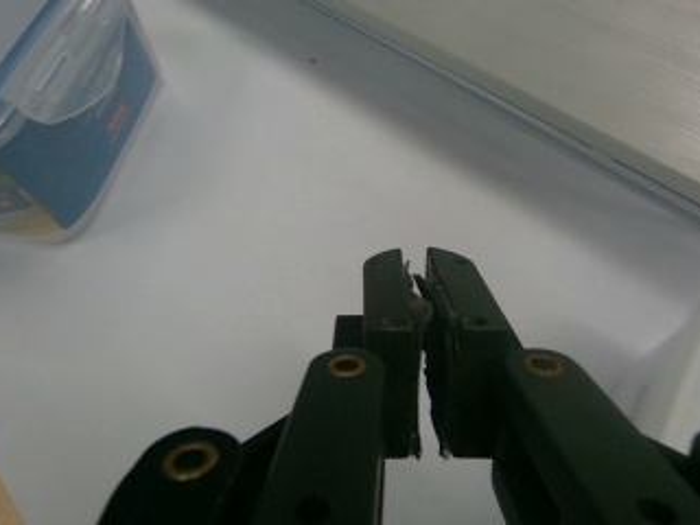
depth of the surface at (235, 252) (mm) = 197
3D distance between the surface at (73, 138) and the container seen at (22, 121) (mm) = 26
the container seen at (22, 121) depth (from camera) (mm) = 159
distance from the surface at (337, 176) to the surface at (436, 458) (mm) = 123
